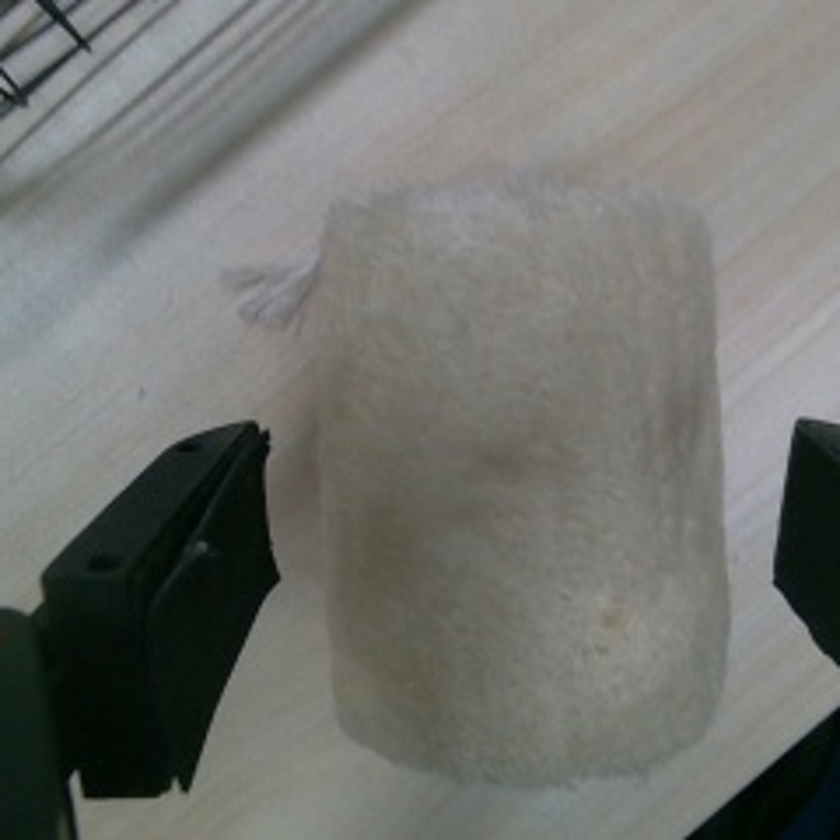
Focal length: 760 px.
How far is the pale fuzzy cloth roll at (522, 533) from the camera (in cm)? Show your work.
Real size ~ 7.6 cm
Opposite edges: (504, 183), (536, 781)
Apparent size = sqrt((536 - 504)**2 + (781 - 183)**2) = 599 px
Depth = focal length * real size / apparent size = 760 * 7.6 / 599 = 9.6 cm
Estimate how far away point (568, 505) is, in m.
0.096
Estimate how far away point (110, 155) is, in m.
0.132
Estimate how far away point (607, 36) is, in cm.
14.5
